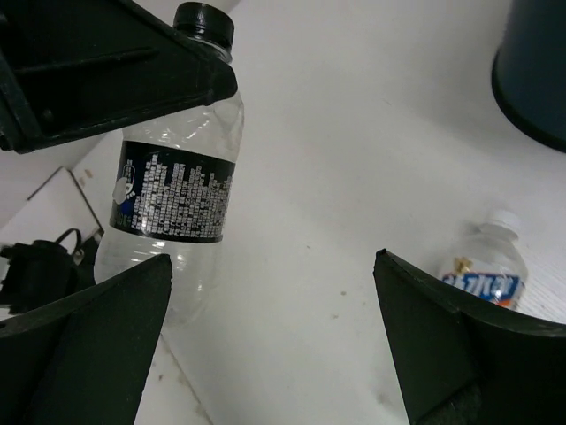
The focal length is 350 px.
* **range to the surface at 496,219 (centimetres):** 31.3
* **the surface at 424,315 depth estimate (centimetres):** 9.5
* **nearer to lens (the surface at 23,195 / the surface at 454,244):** surface at 454,244
